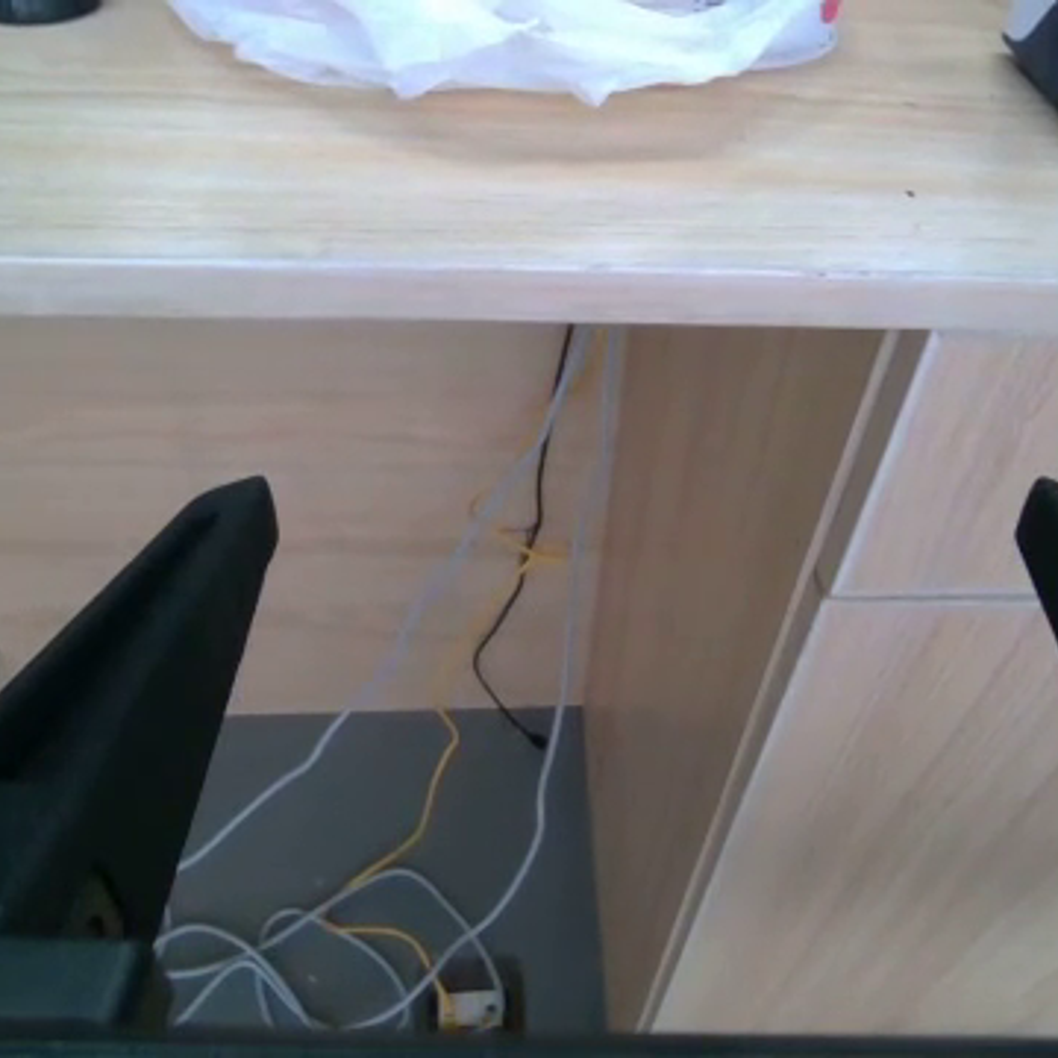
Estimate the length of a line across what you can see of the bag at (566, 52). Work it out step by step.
Physical span ≈ 21.7 cm
Endpoints: (236, 52), (824, 52)
Apparent span = 824 − 236 = 588 px
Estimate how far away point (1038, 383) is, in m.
0.324
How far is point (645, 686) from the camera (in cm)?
76.0
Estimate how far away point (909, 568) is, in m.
0.383
